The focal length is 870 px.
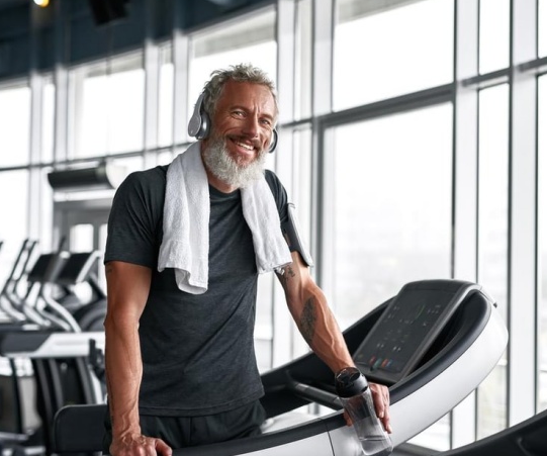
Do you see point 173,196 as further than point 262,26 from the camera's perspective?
No

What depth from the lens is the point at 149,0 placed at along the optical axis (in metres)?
7.84

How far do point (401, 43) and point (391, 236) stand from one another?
124 centimetres

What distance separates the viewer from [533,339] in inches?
174

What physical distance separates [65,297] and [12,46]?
4416 millimetres

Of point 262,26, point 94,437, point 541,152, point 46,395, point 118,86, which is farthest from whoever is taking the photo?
point 118,86

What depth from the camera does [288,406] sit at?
8.41ft

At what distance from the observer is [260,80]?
6.58 feet

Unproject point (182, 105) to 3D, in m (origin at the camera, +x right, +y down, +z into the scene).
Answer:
(-0.79, -1.06, 7.56)

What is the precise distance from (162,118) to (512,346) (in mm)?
4400

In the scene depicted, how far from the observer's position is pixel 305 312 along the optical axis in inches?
82.7

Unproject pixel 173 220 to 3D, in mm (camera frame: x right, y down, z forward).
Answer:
(-216, -15, 1878)

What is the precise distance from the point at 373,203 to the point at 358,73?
35.5 inches

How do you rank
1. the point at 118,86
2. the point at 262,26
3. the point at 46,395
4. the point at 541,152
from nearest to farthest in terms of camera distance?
the point at 541,152 < the point at 46,395 < the point at 262,26 < the point at 118,86

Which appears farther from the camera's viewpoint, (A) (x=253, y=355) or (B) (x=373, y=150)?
(B) (x=373, y=150)

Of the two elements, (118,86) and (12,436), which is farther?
(118,86)

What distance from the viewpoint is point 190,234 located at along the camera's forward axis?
1.91m

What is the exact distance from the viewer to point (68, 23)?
29.4 feet

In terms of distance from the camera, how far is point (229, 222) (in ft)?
6.64

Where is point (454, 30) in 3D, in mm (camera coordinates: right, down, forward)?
(998, -1088, 4819)

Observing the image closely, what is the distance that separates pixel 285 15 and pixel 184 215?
479 centimetres

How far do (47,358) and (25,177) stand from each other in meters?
4.56

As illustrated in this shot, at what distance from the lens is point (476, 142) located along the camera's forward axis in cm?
483
